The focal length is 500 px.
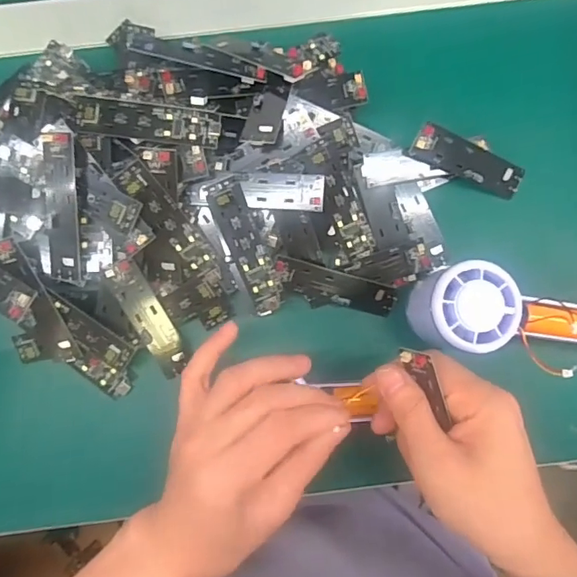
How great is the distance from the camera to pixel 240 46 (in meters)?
0.367

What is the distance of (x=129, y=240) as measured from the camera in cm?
32.1

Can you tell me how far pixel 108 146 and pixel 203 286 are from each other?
10.8 centimetres

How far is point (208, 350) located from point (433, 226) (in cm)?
18.5

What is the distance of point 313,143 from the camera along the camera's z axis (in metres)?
0.340

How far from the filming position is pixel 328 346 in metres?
0.379

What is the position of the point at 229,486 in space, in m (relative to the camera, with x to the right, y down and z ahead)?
(-0.030, 0.100, 0.254)

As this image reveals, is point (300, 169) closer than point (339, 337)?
Yes

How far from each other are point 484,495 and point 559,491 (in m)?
1.111

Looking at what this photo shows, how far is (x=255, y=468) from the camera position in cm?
25.7

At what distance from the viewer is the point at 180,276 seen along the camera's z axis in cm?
34.5

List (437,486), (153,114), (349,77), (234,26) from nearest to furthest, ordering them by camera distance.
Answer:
1. (437,486)
2. (153,114)
3. (349,77)
4. (234,26)

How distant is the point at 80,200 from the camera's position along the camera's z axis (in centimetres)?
31.6

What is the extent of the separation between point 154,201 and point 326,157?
0.118 m

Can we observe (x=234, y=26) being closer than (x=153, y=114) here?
No

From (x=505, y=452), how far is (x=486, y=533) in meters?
0.043

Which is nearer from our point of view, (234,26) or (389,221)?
(389,221)

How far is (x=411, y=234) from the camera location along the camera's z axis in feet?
1.185

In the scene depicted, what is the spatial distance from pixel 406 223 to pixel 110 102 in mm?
215

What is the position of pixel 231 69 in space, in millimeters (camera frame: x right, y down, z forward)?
(-39, -149, 341)

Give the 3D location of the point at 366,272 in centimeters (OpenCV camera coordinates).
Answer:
(5.5, -1.1, 35.4)

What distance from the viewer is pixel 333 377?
378 millimetres

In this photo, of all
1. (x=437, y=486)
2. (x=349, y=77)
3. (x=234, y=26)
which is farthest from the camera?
(x=234, y=26)
